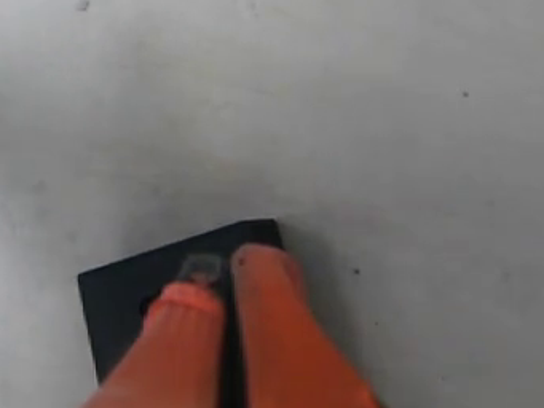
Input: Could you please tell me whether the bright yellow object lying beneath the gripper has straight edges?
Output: The object beneath the gripper does have straight edges, but it is black rather than bright yellow.
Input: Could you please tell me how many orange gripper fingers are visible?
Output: There are two orange gripper fingers visible.
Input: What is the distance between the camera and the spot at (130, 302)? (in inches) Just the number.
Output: 8.3
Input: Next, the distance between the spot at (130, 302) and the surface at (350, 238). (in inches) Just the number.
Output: 2.4
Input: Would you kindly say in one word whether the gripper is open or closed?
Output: Closed
